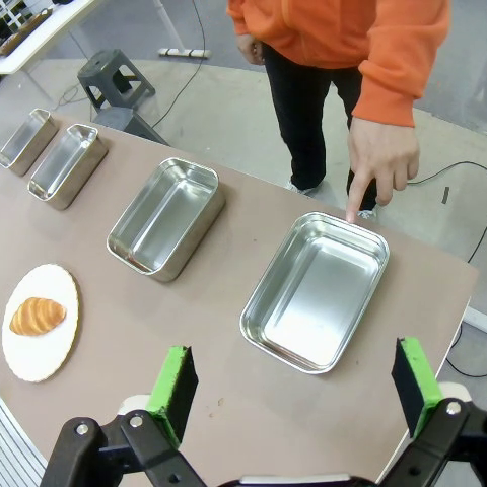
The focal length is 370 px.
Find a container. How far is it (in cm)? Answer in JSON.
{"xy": [309, 299], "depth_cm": 47.4}
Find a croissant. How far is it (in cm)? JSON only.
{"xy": [39, 315], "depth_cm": 52.6}
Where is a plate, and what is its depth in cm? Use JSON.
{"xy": [35, 357], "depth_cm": 52.9}
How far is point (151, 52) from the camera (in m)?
2.447
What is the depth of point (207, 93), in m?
2.085
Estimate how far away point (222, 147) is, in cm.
186.8
